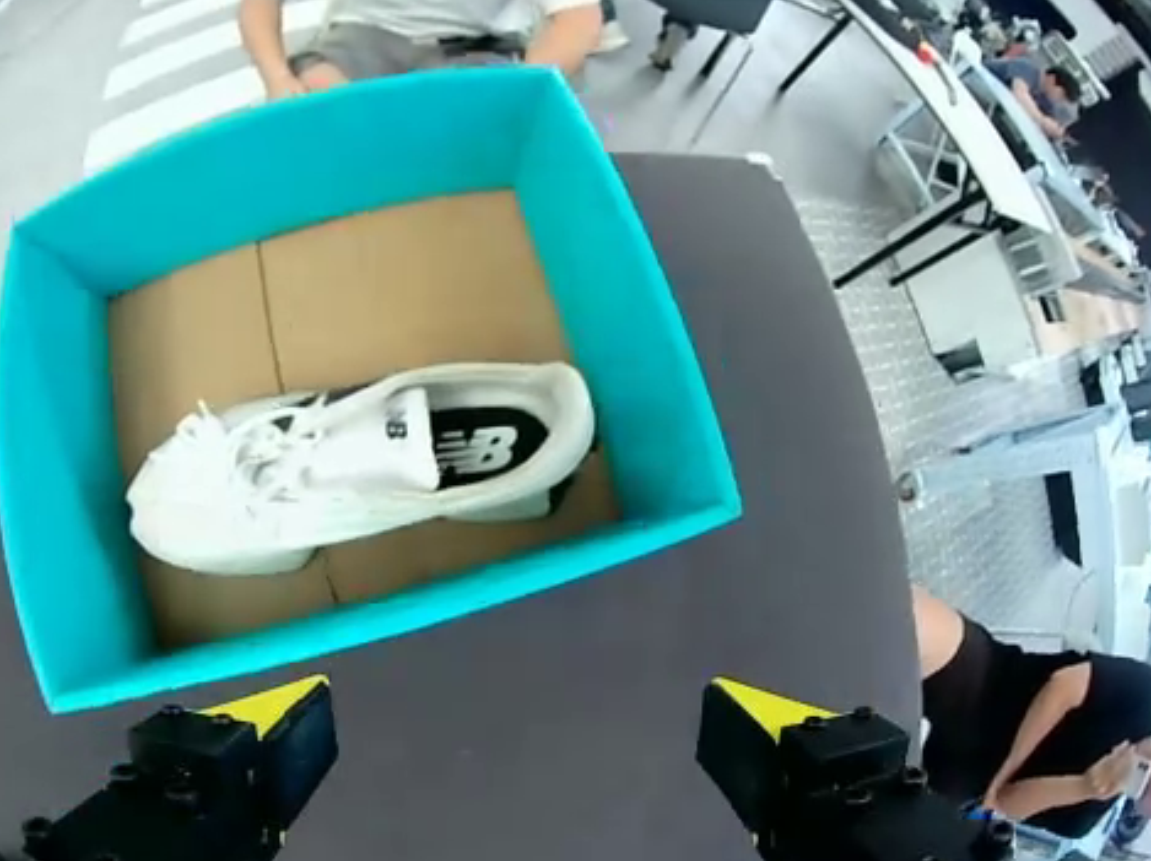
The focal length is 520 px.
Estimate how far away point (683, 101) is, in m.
1.405
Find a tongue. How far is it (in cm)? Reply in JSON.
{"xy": [379, 447], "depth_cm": 24.3}
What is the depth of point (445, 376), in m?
0.264
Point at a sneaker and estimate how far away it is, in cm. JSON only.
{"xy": [258, 484], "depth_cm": 23.6}
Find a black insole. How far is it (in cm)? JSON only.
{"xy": [477, 442], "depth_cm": 30.9}
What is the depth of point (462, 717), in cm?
34.0
